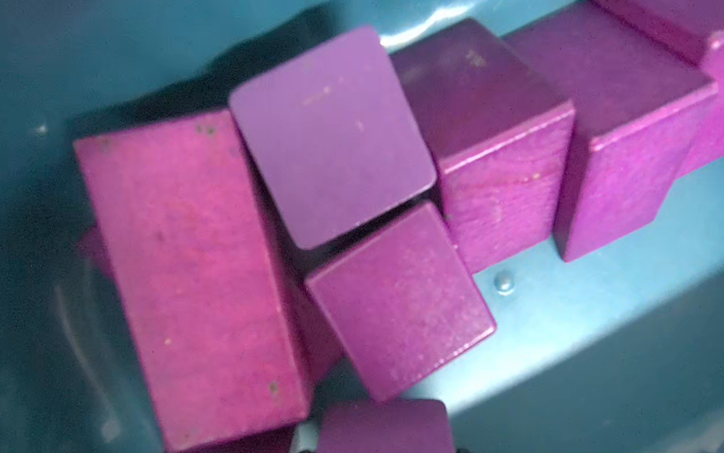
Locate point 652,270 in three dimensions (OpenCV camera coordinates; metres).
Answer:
(0.082, 0.012, 0.104)

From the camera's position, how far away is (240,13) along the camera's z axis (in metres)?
0.083

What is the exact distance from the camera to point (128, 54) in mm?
82

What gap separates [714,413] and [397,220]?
120 mm

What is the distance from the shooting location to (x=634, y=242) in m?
0.103

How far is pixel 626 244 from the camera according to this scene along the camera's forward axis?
0.338 feet

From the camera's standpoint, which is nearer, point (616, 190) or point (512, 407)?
point (616, 190)

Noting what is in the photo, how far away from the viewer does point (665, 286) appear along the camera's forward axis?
10.4 centimetres

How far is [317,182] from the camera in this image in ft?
0.229

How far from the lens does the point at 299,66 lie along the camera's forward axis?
69mm

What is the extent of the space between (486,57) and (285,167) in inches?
1.97

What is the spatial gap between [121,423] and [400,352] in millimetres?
77

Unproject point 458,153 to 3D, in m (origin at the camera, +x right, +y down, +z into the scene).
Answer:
(0.018, -0.012, 0.072)

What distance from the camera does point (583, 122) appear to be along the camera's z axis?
0.247ft

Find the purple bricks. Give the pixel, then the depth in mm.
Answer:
(335,135), 69 mm

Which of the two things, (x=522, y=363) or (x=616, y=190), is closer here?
(x=616, y=190)

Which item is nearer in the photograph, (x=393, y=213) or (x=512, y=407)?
(x=393, y=213)

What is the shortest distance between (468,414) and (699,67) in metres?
0.093
